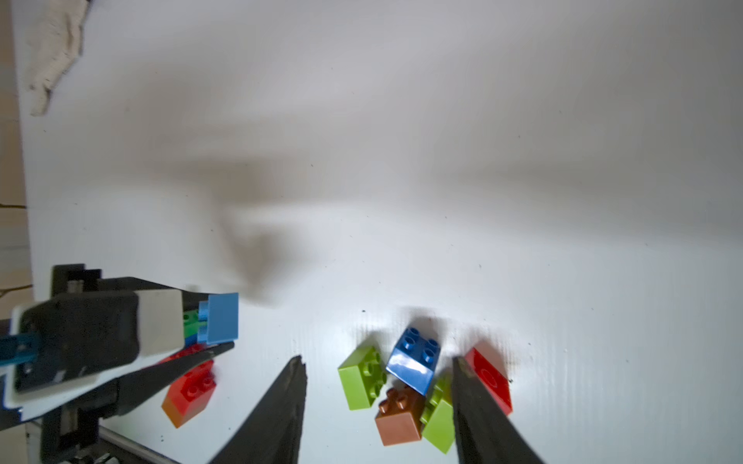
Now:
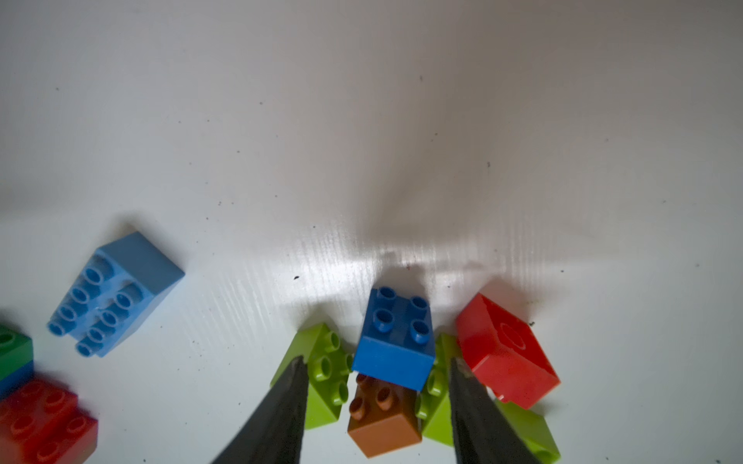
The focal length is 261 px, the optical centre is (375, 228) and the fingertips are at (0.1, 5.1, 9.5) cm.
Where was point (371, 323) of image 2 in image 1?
[401, 342]
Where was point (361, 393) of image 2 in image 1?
[387, 398]
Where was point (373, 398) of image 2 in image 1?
[394, 400]
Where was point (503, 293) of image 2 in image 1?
[488, 351]
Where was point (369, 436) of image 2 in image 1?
[387, 426]
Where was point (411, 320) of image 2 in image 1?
[425, 348]
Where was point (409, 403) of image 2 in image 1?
[416, 409]
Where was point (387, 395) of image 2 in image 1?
[403, 399]
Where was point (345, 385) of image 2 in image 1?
[379, 388]
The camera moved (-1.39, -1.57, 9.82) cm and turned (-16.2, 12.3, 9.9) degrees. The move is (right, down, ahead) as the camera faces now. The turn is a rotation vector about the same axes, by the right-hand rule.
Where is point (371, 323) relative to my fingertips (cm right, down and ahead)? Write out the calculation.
Match in image 1: (401, 342)
Lens distortion: small, but non-square pixels can throw off triangulation
Depth by eye ≈ 11.3 cm
Right of the camera ≈ -0.2 cm
Down from the camera ≈ 3.8 cm
Offset = (right, down, depth) - fingertips = (-0.2, 3.8, 11.3) - (0.1, 5.1, 9.5) = (-0.3, -1.3, 1.8) cm
If I closed now, would that point be between the fingertips? no
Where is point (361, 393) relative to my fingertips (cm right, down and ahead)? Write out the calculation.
Match in image 1: (387, 398)
Lens distortion: small
With the camera's turn undone = (387, 398) rotated by (16.2, -12.3, -9.9) degrees = (352, 308)
Shift in y = 308 - 393 = -85 px
Pixels from centre = 308 - 228 = 80 px
Depth = (focal length · move down - pixels from centre · move ahead) / shift = (261 · (-1.57) - 80 · 9.82) / (-85) = (-409.77 - 785.6) / (-85) = -1195.37 / (-85) = 14.1 cm
Right of the camera ≈ -0.8 cm
Down from the camera ≈ 8.4 cm
Offset = (right, down, depth) - fingertips = (-0.8, 8.4, 14.1) - (0.1, 5.1, 9.5) = (-0.9, 3.3, 4.6) cm
If I closed now, would that point be between the fingertips? no
